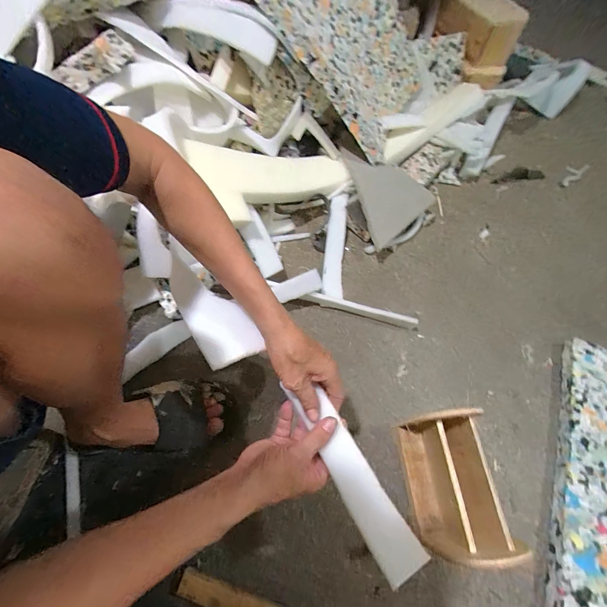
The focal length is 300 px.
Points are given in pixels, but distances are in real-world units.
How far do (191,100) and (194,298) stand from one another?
1.593 ft

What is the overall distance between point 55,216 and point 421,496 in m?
0.547

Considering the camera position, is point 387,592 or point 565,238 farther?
point 565,238

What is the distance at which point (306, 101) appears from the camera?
71.3 cm

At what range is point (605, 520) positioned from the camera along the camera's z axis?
1.498 ft

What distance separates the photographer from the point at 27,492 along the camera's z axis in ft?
1.571

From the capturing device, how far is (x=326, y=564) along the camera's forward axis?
1.491 feet

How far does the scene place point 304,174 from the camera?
0.689 meters

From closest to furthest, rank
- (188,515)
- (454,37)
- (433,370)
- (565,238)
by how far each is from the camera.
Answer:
1. (188,515)
2. (433,370)
3. (565,238)
4. (454,37)

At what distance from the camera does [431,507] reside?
445 mm

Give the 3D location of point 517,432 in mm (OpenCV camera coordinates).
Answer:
(389, 235, 540)

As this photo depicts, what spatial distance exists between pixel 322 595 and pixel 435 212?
78.5 cm

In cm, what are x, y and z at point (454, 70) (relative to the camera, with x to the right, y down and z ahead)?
(46.6, -72.1, 91.8)

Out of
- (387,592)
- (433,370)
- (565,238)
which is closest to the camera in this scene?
(387,592)

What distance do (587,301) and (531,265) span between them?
13.3cm

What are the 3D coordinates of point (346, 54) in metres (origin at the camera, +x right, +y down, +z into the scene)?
(0.105, -0.614, 0.733)

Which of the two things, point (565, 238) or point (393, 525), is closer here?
point (393, 525)

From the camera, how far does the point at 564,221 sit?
780mm

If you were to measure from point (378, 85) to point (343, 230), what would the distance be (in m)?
0.447

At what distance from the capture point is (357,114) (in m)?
0.669

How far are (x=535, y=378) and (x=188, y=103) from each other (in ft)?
2.943

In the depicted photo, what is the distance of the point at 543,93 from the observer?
924 mm

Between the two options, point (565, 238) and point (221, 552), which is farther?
point (565, 238)
